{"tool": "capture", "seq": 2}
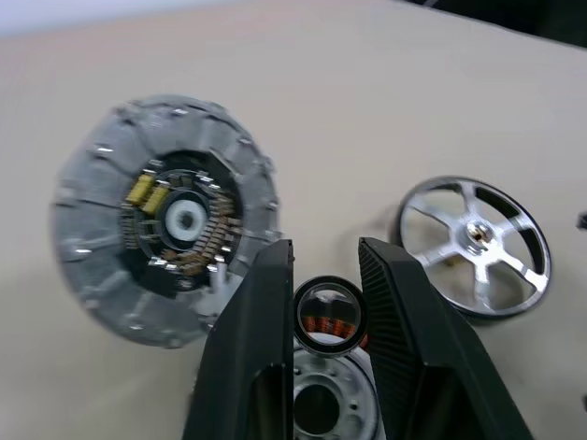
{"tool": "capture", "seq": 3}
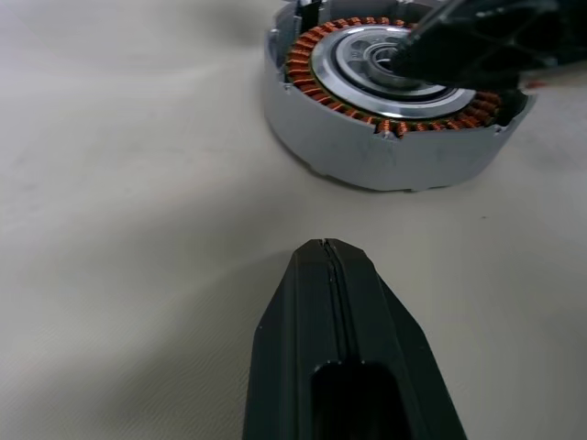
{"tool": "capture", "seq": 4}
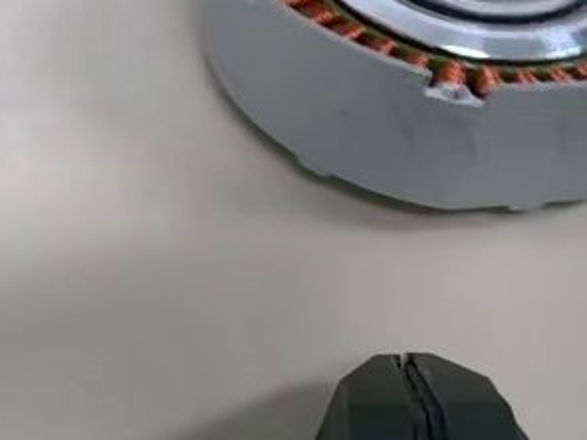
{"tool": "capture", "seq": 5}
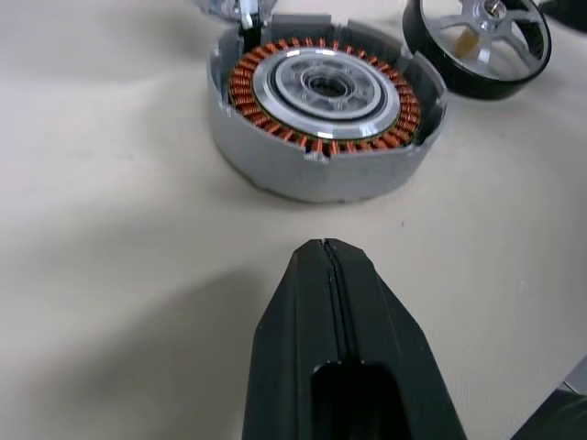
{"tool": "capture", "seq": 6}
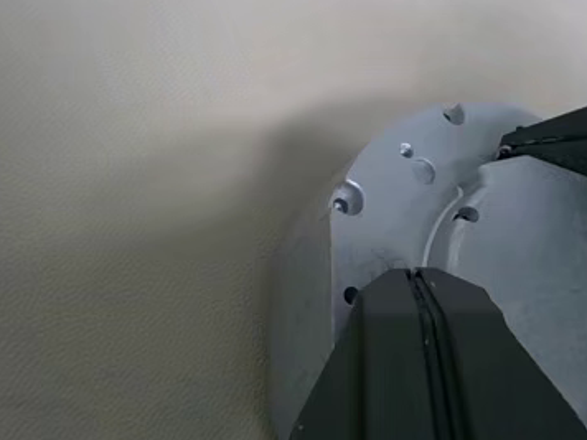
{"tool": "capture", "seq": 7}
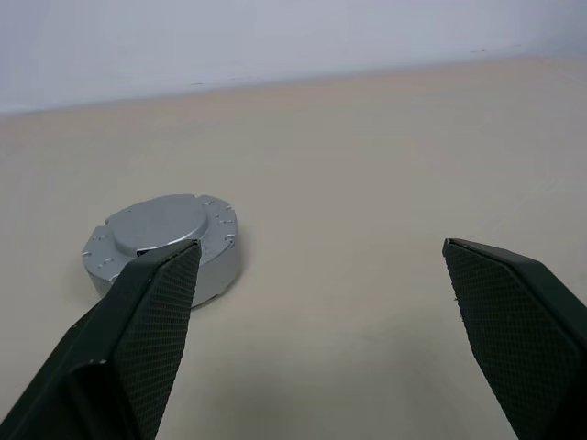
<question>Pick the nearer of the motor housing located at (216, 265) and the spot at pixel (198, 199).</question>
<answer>motor housing located at (216, 265)</answer>
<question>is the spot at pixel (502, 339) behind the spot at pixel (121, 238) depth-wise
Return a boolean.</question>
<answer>false</answer>
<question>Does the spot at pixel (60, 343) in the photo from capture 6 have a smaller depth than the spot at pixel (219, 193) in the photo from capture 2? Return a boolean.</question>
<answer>true</answer>
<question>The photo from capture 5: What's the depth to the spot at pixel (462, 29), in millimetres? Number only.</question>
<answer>217</answer>
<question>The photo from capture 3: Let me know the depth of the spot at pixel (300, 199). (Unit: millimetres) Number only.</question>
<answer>121</answer>
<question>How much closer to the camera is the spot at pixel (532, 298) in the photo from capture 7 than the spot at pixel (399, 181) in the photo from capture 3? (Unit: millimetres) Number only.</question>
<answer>52</answer>
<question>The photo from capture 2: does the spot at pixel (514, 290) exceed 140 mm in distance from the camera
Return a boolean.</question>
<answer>true</answer>
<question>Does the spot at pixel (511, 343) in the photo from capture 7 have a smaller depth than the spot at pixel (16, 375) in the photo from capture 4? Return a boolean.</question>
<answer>true</answer>
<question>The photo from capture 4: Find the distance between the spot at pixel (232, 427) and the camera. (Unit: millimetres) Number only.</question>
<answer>100</answer>
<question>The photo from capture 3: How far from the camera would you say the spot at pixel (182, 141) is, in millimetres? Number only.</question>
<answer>131</answer>
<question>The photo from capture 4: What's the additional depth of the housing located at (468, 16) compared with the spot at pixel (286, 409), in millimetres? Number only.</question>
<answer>24</answer>
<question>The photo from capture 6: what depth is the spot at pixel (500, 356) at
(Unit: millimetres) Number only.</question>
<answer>68</answer>
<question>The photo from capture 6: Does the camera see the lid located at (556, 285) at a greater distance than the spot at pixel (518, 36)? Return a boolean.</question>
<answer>false</answer>
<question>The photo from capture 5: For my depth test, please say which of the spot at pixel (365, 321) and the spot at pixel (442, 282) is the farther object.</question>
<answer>spot at pixel (442, 282)</answer>
